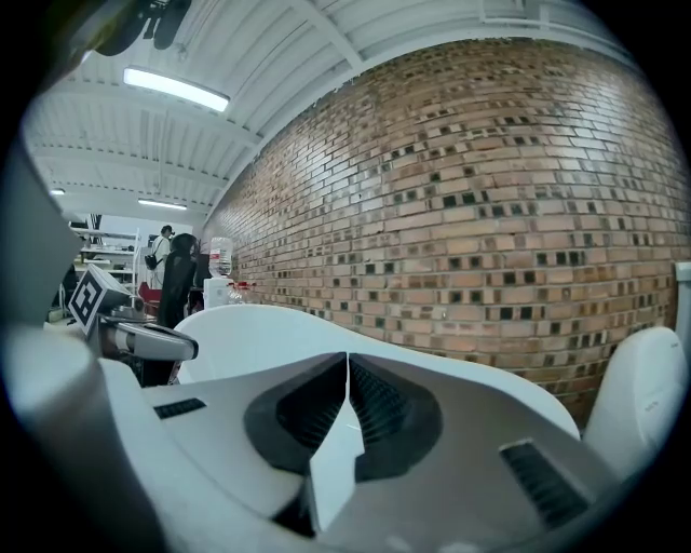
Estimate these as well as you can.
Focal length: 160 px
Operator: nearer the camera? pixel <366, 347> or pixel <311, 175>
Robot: Pixel <366, 347>.
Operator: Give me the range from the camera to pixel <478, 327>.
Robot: Roughly 45.9 cm.
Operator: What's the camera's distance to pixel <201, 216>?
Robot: Roughly 382.3 cm.
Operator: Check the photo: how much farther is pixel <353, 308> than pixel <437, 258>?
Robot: Roughly 20.9 cm.
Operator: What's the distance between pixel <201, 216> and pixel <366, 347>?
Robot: Roughly 590.5 cm.
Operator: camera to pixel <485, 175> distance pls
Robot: Roughly 43.8 cm.
